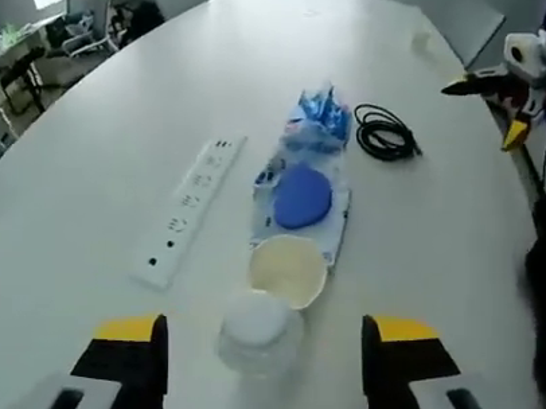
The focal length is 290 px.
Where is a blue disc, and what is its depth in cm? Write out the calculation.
Location: (300, 199)
Edge pixels: (273, 195), (331, 195)
Apparent span = 331 − 273 = 58 px
Real span ≈ 7.9 cm
Depth = focal length × real span / apparent span = 290 × 7.9 / 58 = 39.5 cm
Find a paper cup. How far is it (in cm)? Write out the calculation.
Location: (288, 271)
Edge pixels: (249, 263), (325, 278)
Apparent span = √((325 − 249)² + (278 − 263)²) = 77 px
Real span ≈ 7.2 cm
Depth = focal length × real span / apparent span = 290 × 7.2 / 77 = 27.1 cm
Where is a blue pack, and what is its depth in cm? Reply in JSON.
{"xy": [319, 117], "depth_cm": 46.3}
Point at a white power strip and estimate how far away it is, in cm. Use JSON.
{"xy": [188, 210], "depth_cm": 40.2}
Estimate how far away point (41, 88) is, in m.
1.950
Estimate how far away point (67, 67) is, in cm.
187.1
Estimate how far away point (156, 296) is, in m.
0.319
